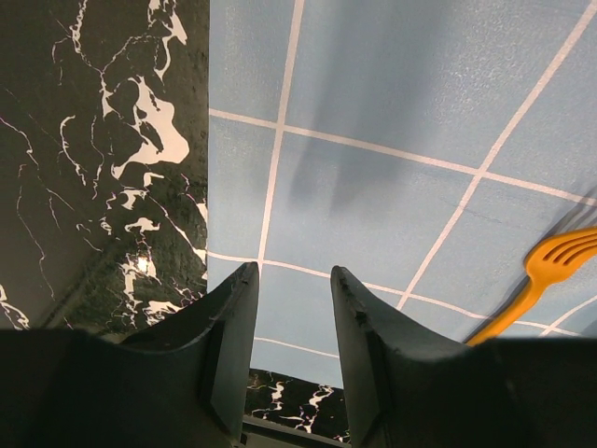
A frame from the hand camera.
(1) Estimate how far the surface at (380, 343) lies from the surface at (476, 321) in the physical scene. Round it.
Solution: I'd say 16 centimetres.
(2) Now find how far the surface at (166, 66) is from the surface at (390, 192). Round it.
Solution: I get 10 centimetres.
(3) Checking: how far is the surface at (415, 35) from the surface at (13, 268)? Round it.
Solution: My estimate is 29 centimetres.
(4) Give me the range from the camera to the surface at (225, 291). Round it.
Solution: 11 centimetres or so.
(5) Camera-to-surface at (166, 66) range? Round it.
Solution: Approximately 14 centimetres.
